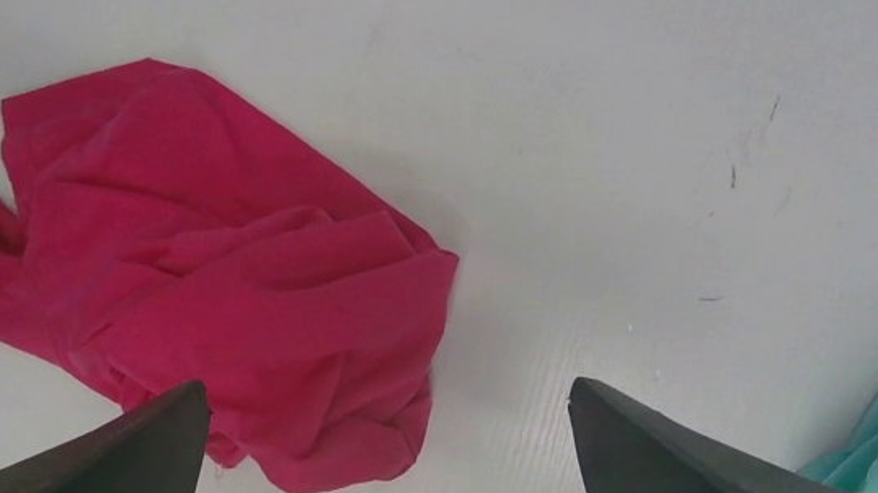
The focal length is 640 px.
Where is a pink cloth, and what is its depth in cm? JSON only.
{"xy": [183, 245], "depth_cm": 31.7}
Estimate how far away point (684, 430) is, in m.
0.109
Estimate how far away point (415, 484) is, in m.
0.369
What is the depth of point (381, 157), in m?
0.373
